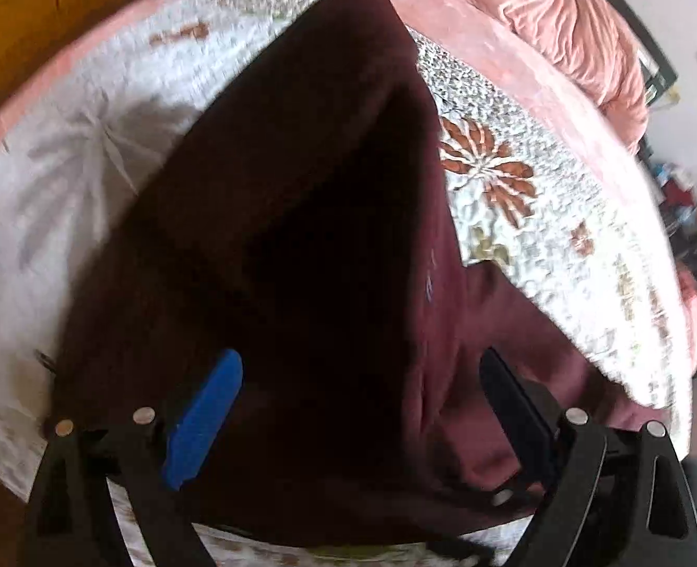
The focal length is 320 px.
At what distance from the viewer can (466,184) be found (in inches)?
12.53

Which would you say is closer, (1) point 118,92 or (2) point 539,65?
(1) point 118,92

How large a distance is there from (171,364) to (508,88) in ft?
2.267

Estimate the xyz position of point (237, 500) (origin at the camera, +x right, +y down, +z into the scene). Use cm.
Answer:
(-6.8, 13.3, 15.4)

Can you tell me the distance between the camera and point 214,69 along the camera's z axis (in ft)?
0.818

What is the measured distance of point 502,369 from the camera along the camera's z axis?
97mm

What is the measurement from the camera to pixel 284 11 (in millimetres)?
317

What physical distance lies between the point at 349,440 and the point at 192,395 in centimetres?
12.8

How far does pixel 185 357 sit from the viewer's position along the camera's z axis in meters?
0.173

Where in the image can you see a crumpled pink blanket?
(542, 1)

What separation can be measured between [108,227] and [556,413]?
0.844ft

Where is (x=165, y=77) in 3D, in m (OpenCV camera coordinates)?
(-0.182, -0.196, 0.226)

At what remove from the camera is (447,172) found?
1.025ft

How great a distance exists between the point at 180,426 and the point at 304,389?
121 millimetres

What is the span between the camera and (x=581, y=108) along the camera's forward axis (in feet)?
2.433

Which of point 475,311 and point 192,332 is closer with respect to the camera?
point 192,332

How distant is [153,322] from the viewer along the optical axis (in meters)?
0.171

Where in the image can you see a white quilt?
(98,132)
